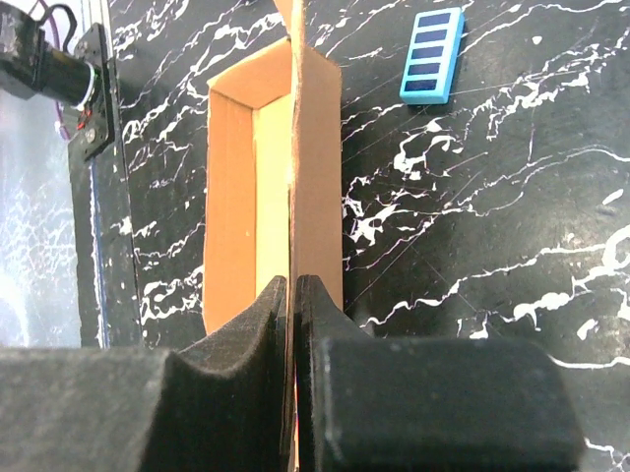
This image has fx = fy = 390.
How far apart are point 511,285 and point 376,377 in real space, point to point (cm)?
21.3 centimetres
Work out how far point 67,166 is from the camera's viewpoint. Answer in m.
0.553 metres
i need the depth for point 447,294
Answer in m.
0.237 metres
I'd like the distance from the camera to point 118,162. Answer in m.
0.479 metres
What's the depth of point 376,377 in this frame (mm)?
34 millimetres
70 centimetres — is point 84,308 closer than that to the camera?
yes
